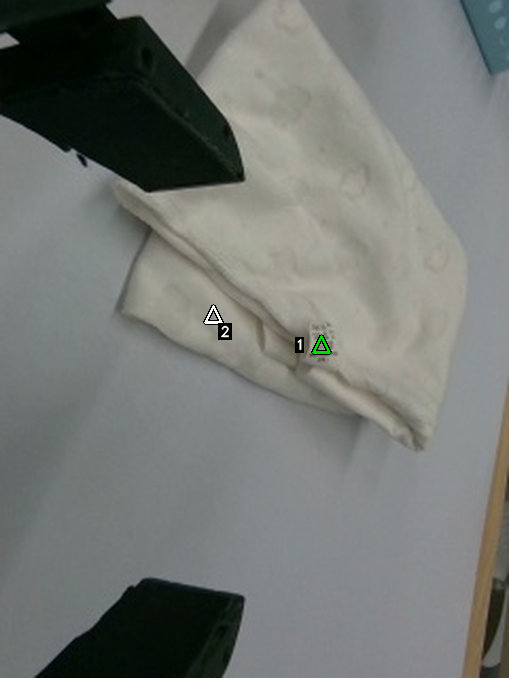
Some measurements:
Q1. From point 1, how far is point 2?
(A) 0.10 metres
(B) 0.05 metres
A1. B

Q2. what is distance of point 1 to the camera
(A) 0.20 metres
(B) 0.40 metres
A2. A

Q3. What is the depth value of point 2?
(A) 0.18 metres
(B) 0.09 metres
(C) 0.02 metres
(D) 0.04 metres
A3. A

